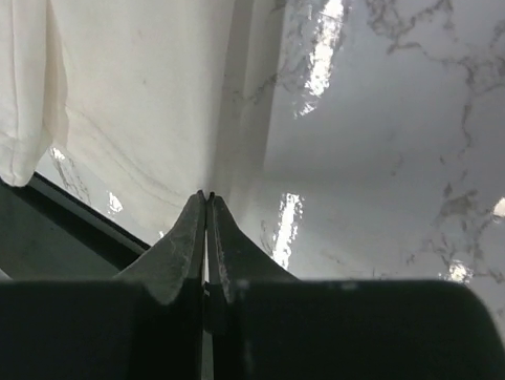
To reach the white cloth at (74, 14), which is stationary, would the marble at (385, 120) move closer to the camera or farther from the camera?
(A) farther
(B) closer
(A)
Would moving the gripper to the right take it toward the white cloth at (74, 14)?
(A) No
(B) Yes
(A)
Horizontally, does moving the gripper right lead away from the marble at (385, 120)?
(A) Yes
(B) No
(B)
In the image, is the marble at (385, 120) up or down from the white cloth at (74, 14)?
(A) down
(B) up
(A)
